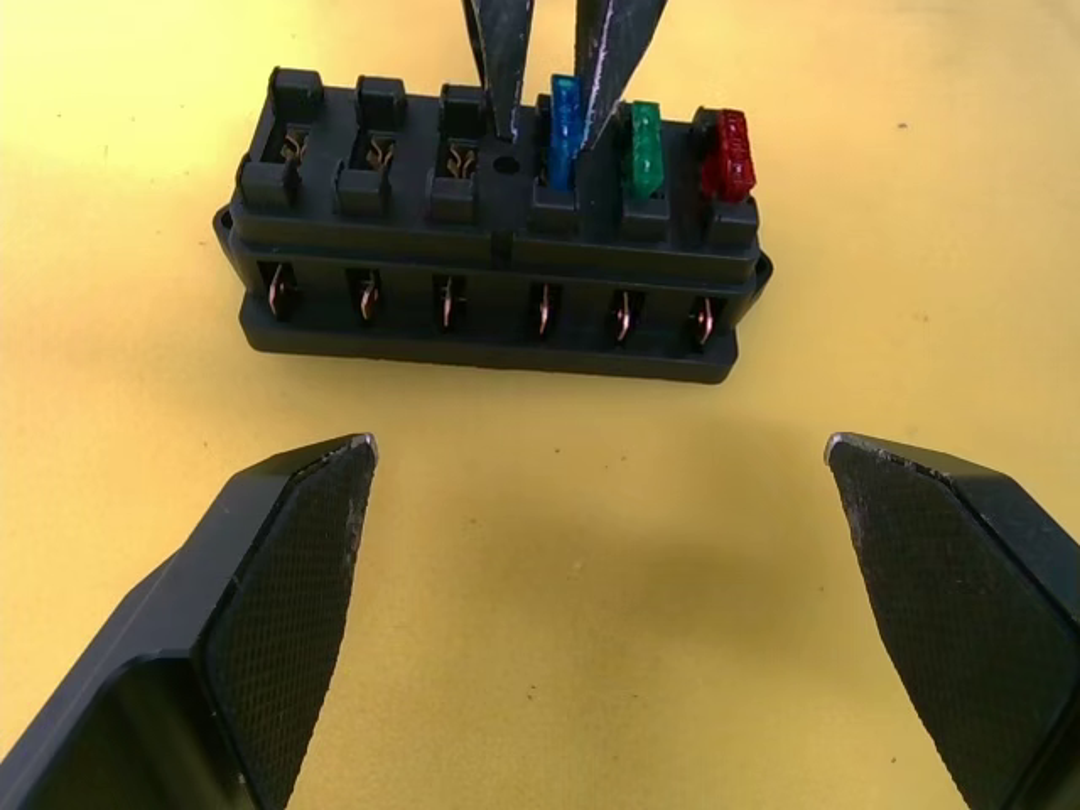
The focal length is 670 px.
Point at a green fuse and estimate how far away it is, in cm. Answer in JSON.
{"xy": [647, 152], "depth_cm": 12.0}
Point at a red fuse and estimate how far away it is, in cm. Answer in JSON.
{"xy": [729, 178], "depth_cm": 11.6}
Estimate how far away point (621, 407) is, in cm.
13.8
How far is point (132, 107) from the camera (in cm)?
16.1
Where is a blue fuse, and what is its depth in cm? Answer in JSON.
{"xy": [567, 122], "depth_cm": 11.6}
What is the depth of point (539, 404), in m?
0.137
